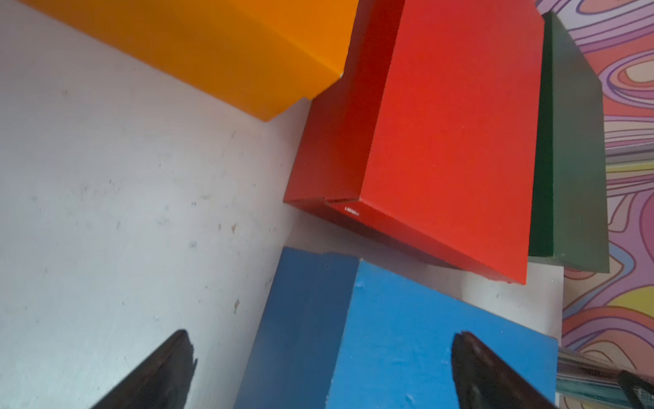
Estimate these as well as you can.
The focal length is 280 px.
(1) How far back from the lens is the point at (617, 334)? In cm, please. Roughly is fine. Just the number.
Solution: 64
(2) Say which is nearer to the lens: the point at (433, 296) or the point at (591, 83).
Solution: point at (433, 296)
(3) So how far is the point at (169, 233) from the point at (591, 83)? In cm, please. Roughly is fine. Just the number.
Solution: 69
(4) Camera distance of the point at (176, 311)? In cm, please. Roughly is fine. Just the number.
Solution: 22
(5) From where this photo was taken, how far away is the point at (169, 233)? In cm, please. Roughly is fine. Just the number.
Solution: 22
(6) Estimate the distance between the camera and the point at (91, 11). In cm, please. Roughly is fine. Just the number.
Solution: 16
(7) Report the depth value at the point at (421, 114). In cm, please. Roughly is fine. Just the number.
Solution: 22
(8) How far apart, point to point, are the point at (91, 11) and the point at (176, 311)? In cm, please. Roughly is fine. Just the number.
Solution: 20
